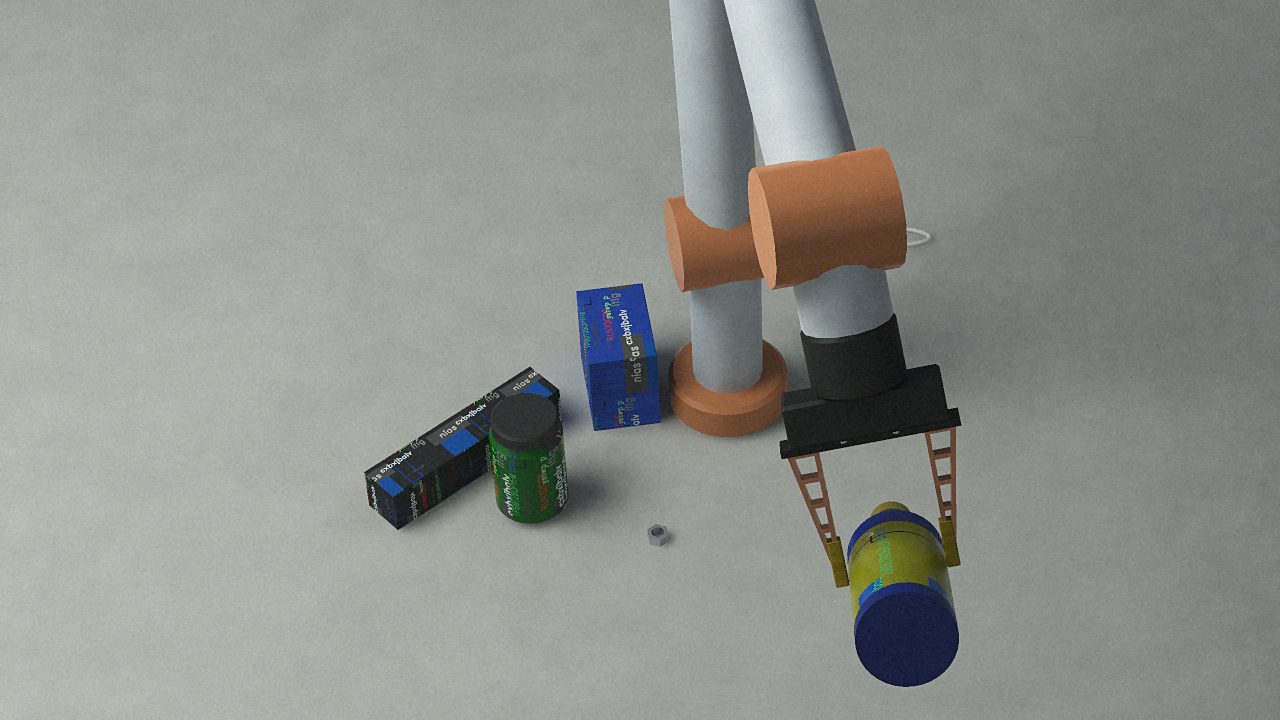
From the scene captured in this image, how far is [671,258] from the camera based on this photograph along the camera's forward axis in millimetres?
2477

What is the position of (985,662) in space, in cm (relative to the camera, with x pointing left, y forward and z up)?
(-27.3, 236.3, -23.9)

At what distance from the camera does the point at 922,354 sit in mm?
2612

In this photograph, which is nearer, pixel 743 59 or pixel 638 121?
pixel 743 59

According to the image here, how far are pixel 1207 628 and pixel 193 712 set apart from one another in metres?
0.807

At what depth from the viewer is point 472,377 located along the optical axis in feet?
8.579

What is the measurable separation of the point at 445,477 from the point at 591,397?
143 millimetres

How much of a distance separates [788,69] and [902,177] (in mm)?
871

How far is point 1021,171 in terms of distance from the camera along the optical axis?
2.780m

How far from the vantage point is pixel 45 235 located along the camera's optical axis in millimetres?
2772

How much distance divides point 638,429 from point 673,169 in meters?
0.340

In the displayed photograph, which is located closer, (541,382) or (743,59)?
(743,59)

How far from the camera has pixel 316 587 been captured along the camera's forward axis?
8.031 ft

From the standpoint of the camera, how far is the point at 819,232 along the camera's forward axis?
1850 millimetres

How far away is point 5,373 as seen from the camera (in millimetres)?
2643

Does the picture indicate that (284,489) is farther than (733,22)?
Yes

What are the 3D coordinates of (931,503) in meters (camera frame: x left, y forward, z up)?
(-0.243, 2.486, -0.119)
